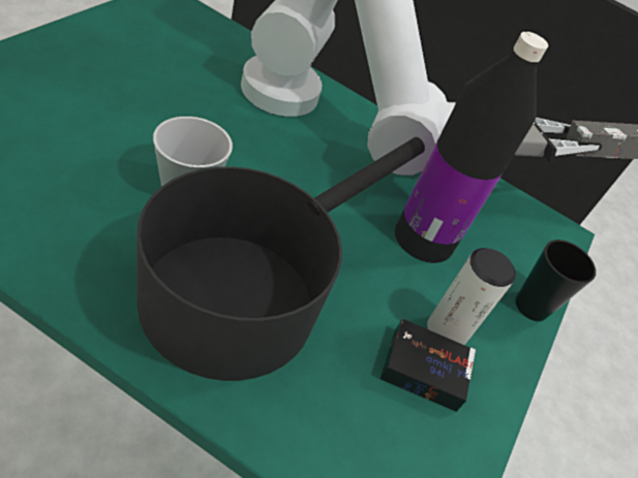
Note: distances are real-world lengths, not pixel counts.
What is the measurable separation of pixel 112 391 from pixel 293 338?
1.008m

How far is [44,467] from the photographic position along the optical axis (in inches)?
51.95

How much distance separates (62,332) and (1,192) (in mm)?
205

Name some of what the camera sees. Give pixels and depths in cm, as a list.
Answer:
- bottle [472,153]: 67.3 cm
- cup [550,283]: 72.5 cm
- pot [241,265]: 72.3 cm
- box [429,365]: 66.2 cm

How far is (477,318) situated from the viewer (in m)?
0.667

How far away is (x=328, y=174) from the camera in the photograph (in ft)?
2.872

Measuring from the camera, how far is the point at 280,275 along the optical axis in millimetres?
728

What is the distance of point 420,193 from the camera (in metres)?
0.756

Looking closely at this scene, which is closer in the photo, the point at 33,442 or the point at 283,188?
the point at 283,188

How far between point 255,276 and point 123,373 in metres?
0.184

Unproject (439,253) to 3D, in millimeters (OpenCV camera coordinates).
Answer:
(160, 19, 794)

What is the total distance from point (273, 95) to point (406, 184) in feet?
0.782

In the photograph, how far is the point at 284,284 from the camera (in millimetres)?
720

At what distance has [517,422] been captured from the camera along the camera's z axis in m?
0.673

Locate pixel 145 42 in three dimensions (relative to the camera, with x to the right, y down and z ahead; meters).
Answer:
(-0.271, -0.308, 0.977)

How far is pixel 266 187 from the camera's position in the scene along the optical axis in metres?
0.686

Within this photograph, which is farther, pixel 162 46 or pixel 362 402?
pixel 162 46

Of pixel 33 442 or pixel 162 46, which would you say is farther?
pixel 33 442
